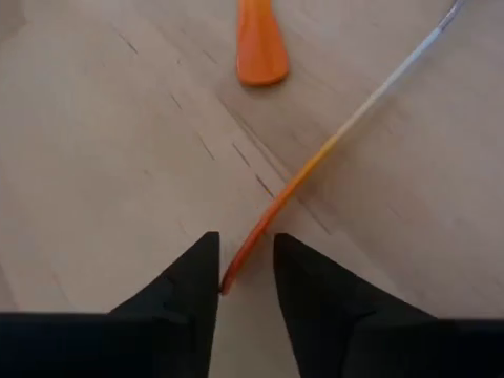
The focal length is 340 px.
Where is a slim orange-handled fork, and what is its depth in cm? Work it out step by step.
Pixel: (263, 67)
Endpoints: (237, 43), (282, 43)
Size in the image = 282 - 237 = 45 px
Physical size ≈ 1.8 cm
Distance from the camera = focal length × physical size / size in the image = 340 × 1.8 / 45 = 13.6 cm
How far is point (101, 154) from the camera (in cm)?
14.0
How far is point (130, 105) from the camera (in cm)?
14.4
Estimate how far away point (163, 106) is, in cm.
14.0
